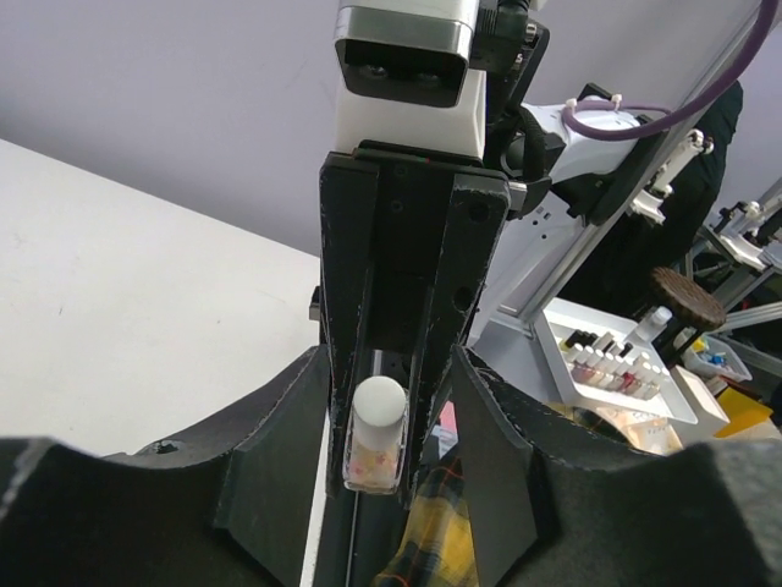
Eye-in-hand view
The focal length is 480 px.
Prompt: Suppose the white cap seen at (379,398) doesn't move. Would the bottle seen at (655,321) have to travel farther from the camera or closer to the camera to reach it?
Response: closer

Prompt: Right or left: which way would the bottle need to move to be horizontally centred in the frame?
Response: left

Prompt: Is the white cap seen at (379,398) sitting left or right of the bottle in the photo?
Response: left

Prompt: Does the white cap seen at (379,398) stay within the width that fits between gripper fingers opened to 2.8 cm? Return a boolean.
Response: True

